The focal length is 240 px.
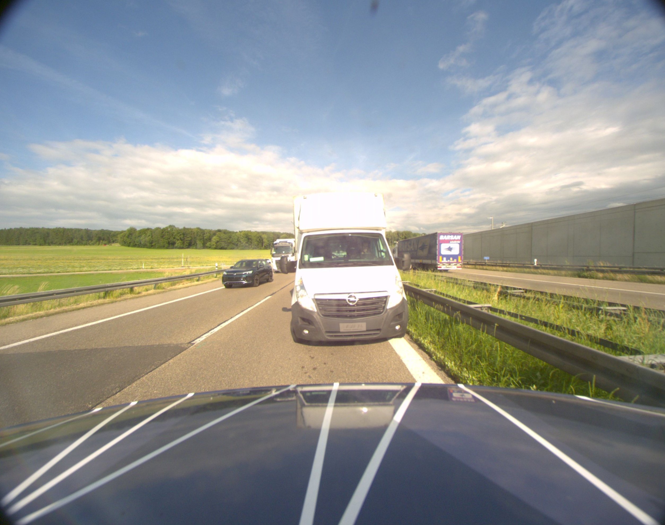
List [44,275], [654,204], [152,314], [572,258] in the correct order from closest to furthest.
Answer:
[152,314] → [654,204] → [572,258] → [44,275]

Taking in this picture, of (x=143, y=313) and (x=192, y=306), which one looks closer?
(x=143, y=313)

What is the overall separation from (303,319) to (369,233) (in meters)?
2.23

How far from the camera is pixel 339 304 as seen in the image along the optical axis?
11.9 ft

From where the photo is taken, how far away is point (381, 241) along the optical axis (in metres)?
5.00

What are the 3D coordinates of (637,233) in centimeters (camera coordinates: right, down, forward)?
(2477, -232, 1915)

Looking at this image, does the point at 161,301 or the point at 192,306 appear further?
the point at 161,301

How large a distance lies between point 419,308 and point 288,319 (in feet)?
10.0

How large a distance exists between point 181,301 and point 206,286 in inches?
245

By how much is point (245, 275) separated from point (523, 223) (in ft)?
114

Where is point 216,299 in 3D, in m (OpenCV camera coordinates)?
(-5.16, 1.63, 10.90)

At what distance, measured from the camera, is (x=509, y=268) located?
82.3 feet

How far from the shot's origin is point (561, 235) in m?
25.7

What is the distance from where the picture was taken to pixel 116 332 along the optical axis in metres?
6.19

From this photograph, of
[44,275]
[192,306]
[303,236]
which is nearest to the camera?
[303,236]

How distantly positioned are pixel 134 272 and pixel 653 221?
70.3 metres

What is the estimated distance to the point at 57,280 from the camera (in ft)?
121

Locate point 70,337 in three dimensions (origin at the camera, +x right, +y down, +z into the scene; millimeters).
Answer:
(-6222, 1790, 5884)

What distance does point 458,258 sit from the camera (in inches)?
818

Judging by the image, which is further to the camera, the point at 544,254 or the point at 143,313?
the point at 544,254

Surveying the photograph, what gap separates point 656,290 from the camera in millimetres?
11168

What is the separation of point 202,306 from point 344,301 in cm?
758

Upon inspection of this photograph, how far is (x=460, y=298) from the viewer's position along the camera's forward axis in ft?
21.2
